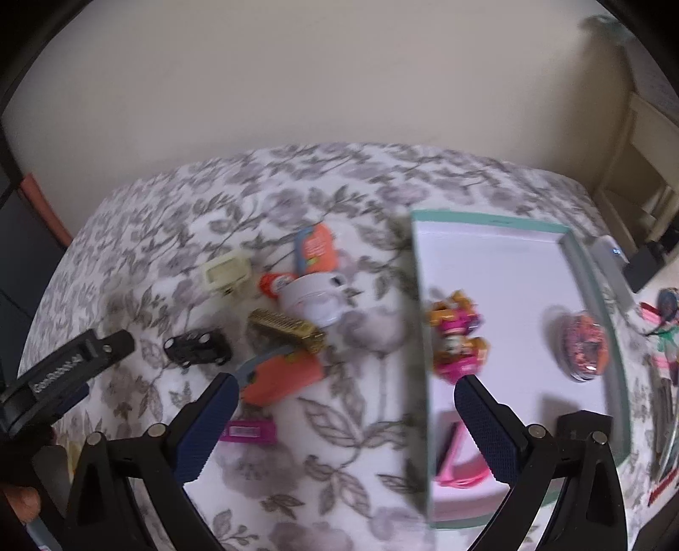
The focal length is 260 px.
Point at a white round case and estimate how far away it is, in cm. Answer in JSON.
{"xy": [314, 303], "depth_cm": 21.4}
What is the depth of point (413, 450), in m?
0.172
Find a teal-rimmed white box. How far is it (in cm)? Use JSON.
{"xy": [509, 271], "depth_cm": 24.1}
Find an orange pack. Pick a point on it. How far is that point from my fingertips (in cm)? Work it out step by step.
Where the fingertips would meet: pixel (346, 370), depth ≈ 12.9 cm
Orange pack: pixel (281, 377), depth ≈ 19.3 cm
Forward = object depth − fingertip depth = 19.3 − 12.9 = 6.4 cm
Right of the fingertips ≈ -4.9 cm
Down from the fingertips ≈ 2.4 cm
Distance = √(forward² + right² + down²) = √(6.4² + (-4.9)² + 2.4²) = 8.4 cm
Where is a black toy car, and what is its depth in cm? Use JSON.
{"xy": [199, 347], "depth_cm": 20.1}
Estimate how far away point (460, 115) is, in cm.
33.6
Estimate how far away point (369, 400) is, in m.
0.197
